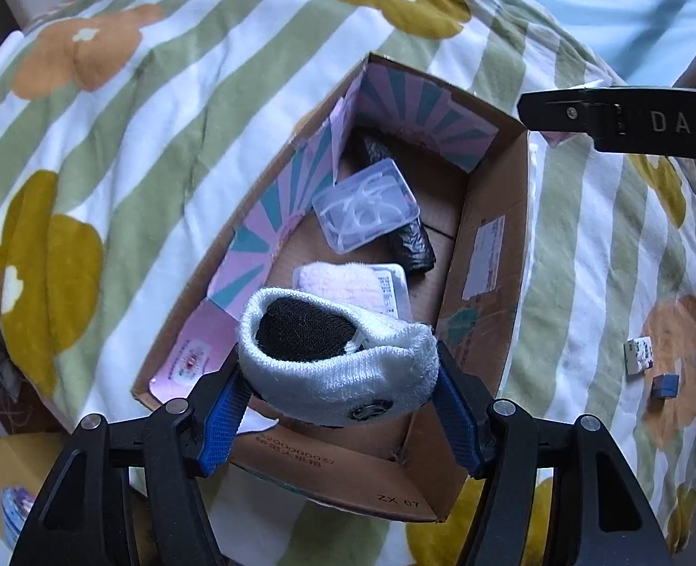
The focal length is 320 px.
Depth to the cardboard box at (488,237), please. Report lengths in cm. 22.6 cm
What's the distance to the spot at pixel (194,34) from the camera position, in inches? 12.0 in
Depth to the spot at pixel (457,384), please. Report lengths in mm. 88 mm
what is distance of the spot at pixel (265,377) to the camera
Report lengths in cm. 8.4 cm
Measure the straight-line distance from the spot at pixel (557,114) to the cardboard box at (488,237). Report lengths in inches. 5.3 in
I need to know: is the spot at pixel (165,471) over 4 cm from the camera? yes
